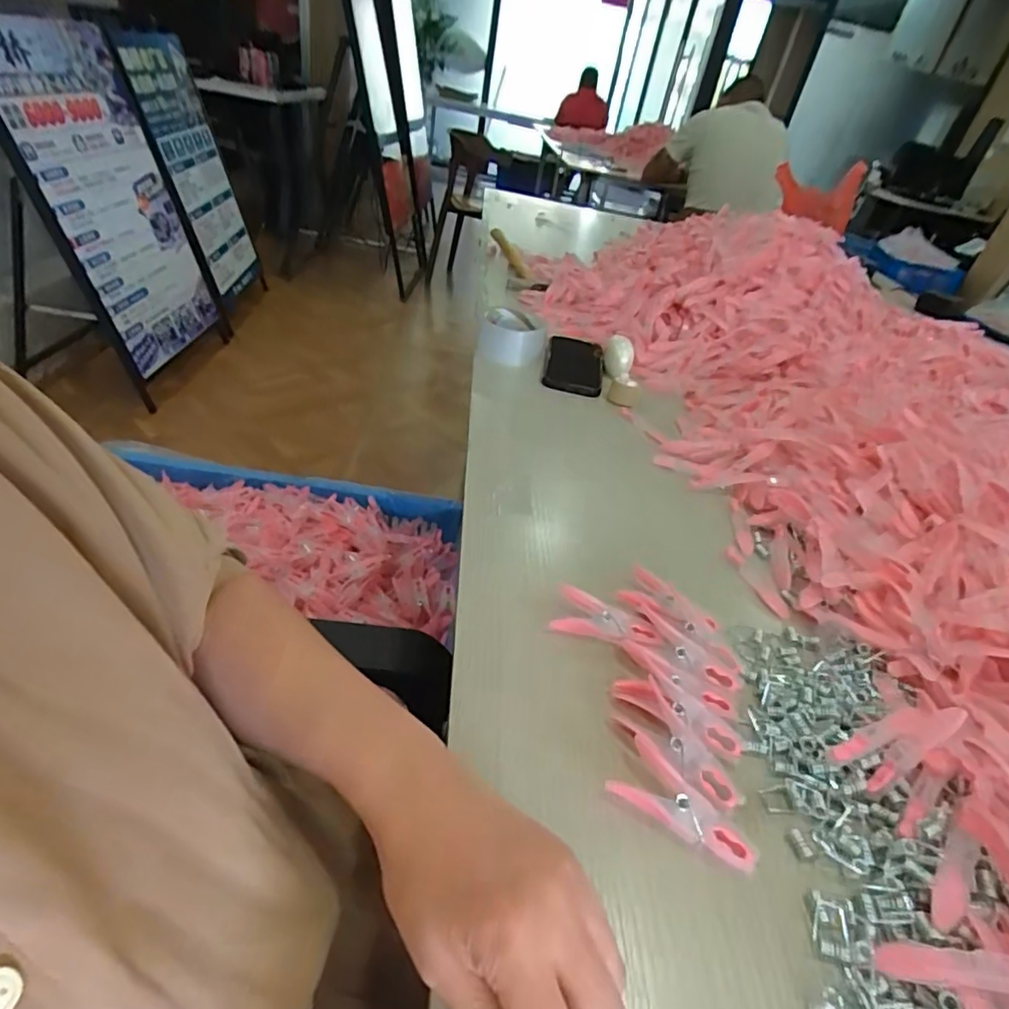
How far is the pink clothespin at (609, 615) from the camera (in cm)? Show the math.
Endpoints: (565, 602), (655, 632)
Real size ≈ 6.7 cm
Size in pixels = √((655 - 565)² + (632 - 602)²) = 95 px
Focal length ≈ 580 px
Depth = focal length × real size / size in pixels = 580 × 6.7 / 95 = 40.9 cm
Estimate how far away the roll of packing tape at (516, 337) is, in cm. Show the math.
Endpoints: (478, 336), (546, 336)
Real size ≈ 8.6 cm
Size in pixels = 546 - 478 = 68 px
Depth = focal length × real size / size in pixels = 580 × 8.6 / 68 = 73.4 cm
